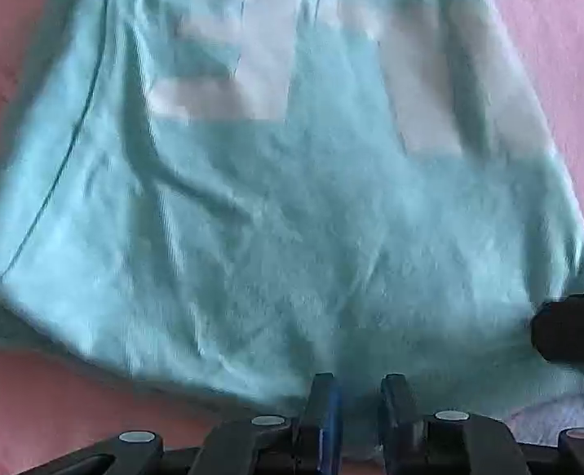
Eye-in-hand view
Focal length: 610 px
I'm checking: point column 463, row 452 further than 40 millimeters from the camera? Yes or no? Yes
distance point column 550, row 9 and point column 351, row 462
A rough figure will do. 239 millimeters
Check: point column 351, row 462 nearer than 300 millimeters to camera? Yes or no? Yes
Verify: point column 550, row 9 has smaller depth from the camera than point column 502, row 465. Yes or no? No
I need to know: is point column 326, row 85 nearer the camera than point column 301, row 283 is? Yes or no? No
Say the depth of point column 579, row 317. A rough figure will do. Point column 579, row 317 sits about 152 millimeters away.
